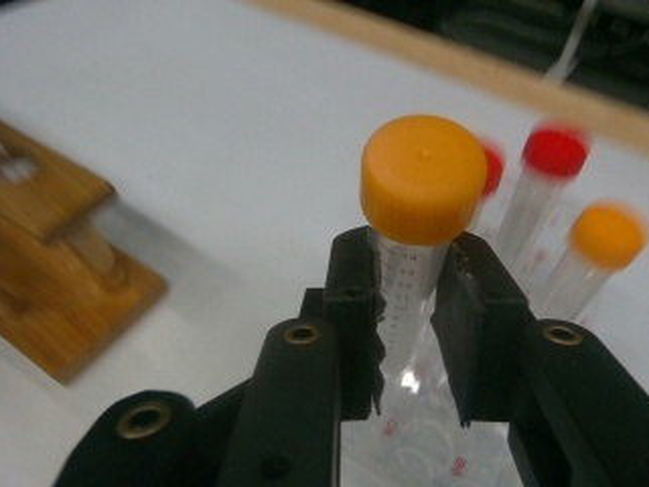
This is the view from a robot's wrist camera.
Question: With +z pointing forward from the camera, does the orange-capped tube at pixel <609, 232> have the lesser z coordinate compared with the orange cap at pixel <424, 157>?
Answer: No

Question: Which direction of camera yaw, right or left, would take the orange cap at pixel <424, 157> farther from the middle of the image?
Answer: Left

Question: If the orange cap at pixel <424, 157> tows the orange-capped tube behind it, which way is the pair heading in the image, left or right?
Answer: Left

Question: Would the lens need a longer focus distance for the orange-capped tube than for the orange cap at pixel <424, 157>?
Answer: Yes

